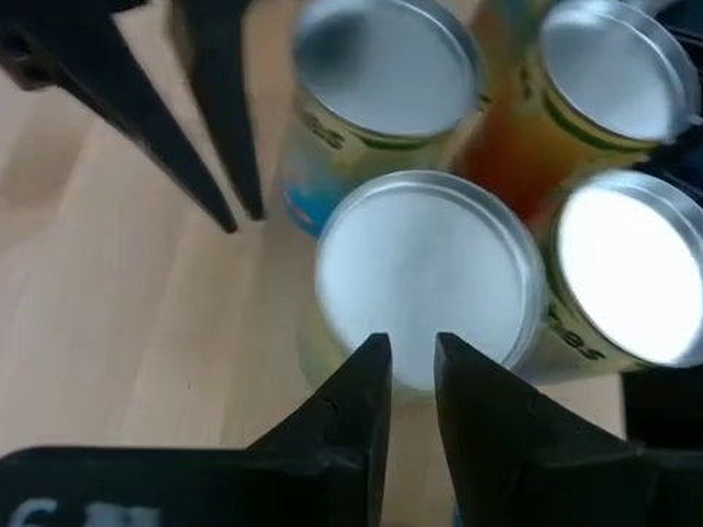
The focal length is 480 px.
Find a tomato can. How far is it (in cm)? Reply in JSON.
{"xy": [385, 59], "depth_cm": 16.7}
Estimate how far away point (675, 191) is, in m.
0.173
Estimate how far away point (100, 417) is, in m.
0.322
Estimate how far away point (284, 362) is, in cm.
35.9
